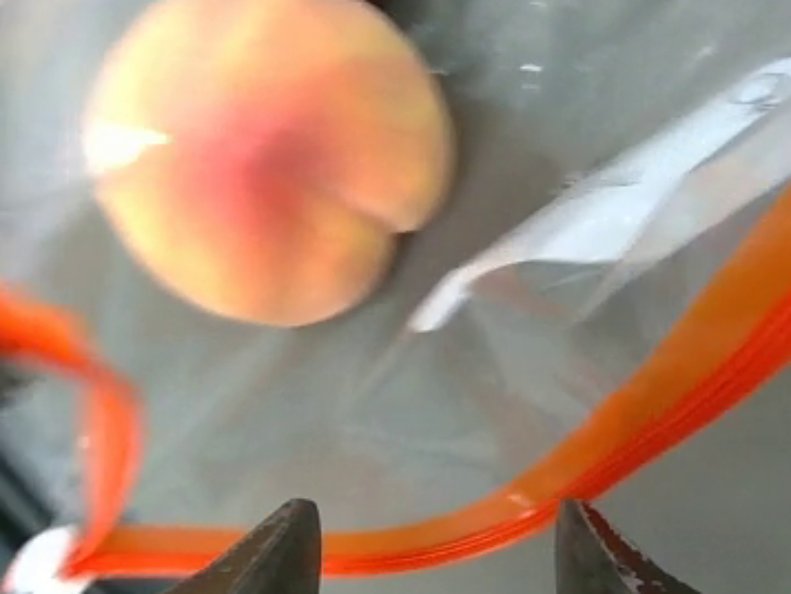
**Question:** How far is the bag located at (570, 353) from where the picture was taken, in millimetres? Tell me briefly.
**Answer:** About 199 millimetres.

**Question:** I need the width of the peach located at (269, 136). Measure in millimetres. Tell me briefly.
**Answer:** Around 73 millimetres across.

**Question:** From the camera, how far is the peach located at (269, 136), in millimetres? Tell me briefly.
**Answer:** Depth: 181 millimetres.

